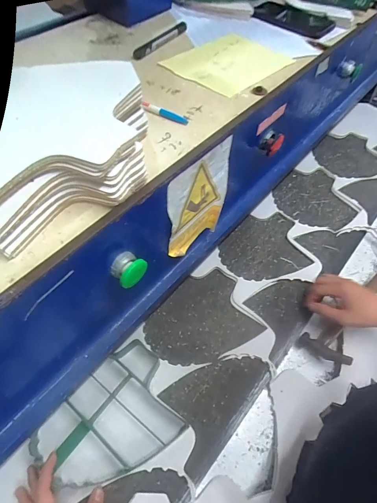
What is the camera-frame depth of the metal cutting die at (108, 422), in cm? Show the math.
Edge pixels: (35, 461), (147, 349)
True size parallel to the image plane ≈ 24.6 cm
Size in the image = √((147 - 35)² + (461 - 349)²) = 158 px
Focal length ≈ 310 px
Depth = focal length × true size / size in the image = 310 × 24.6 / 158 = 48.3 cm
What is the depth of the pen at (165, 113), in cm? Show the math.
Edge pixels: (142, 105), (188, 122)
True size parallel to the image plane ≈ 6.8 cm
Size in the image = √((188 - 142)² + (122 - 105)²) = 49 px
Depth = focal length × true size / size in the image = 310 × 6.8 / 49 = 43.0 cm
